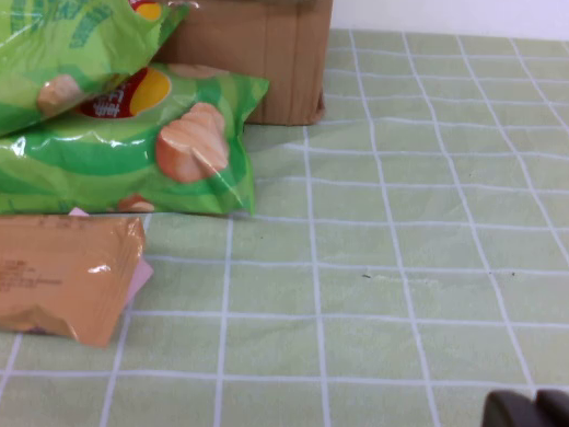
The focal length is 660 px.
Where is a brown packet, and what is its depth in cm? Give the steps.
Position in the image: (22, 274)
Opposite edges: (27, 330), (31, 216)
Apparent size = √((31 − 27)² + (330 − 216)²) = 114 px
Actual size ≈ 5.4 cm
Distance = focal length × actual size / apparent size = 660 × 5.4 / 114 = 31.3 cm
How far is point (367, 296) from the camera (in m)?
0.350
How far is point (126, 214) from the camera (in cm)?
38.8
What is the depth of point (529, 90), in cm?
53.5
